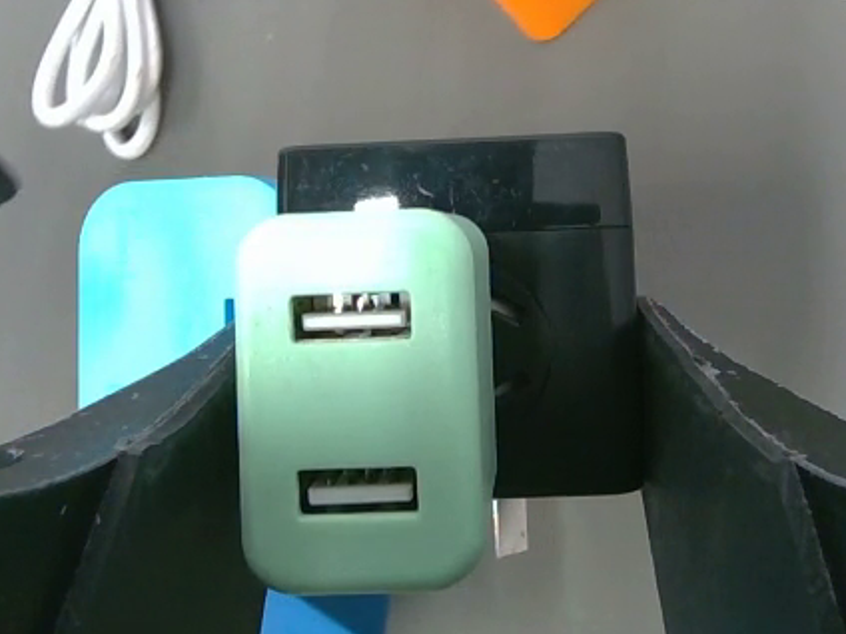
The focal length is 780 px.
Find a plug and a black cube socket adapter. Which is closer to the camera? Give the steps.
Plug: at (360, 308), depth ≈ 9.2 cm
Black cube socket adapter: at (547, 198), depth ≈ 12.6 cm
Depths: 9.2 < 12.6
Answer: plug
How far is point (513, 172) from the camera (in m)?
0.13
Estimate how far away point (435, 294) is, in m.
0.09
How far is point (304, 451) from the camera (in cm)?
9.1
